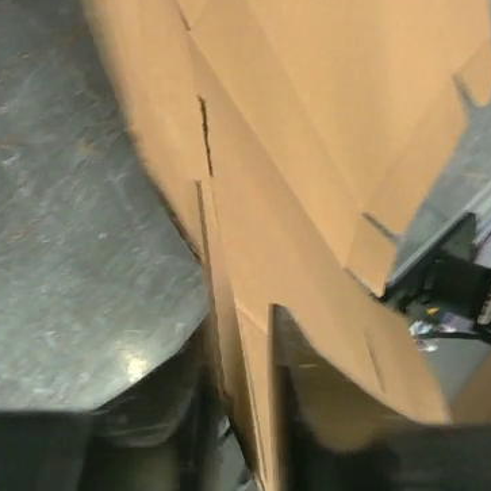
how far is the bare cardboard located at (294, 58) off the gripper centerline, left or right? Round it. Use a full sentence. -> The TCP must translate sideways to align with the bare cardboard located at (294, 58), by 3 cm to the right.
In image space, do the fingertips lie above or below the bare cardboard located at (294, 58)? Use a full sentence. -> In the picture, the fingertips are below the bare cardboard located at (294, 58).
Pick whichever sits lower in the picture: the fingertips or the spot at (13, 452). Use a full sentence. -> In the picture, the spot at (13, 452) appears lower than the fingertips.
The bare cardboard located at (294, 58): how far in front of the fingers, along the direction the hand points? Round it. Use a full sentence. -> The fingertips would come level with the bare cardboard located at (294, 58) after a forward move of 26 cm.
